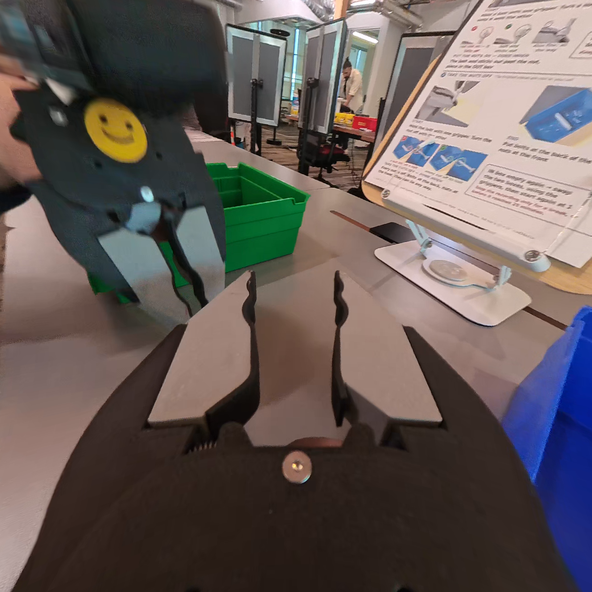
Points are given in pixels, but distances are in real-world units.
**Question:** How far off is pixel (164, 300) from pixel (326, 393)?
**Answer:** 165mm.

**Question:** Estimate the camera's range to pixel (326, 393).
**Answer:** 237mm.

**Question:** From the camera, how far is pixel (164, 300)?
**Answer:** 160mm.

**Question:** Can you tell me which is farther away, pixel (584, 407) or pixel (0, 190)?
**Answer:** Pixel (584, 407).

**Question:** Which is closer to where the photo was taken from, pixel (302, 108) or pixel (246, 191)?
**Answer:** Pixel (246, 191).

